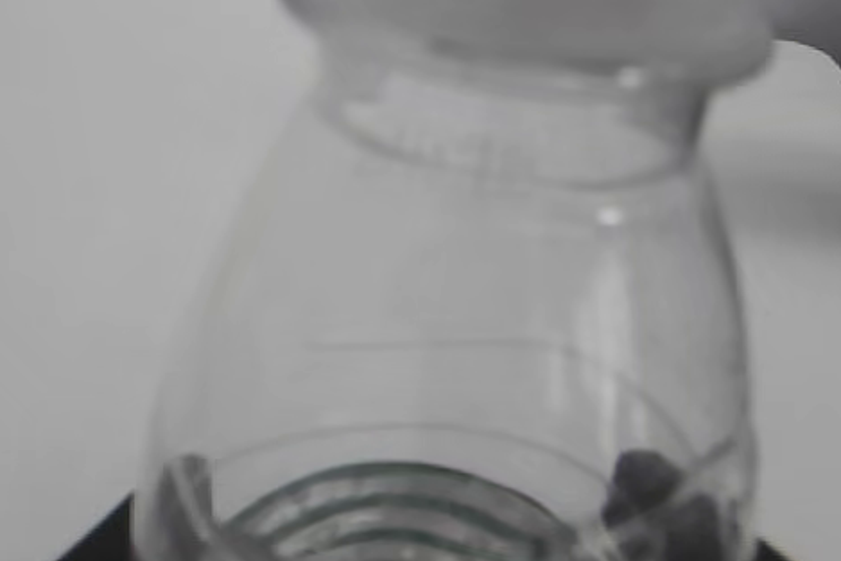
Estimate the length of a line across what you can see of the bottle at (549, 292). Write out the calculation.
True size ≈ 18.8 cm
Edge pixels: (221, 261), (744, 312)
Size in the image = sqrt((744 - 221)^2 + (312 - 261)^2) = 525 px
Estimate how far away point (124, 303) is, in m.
0.30
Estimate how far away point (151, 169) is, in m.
0.38
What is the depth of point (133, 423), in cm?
25.0
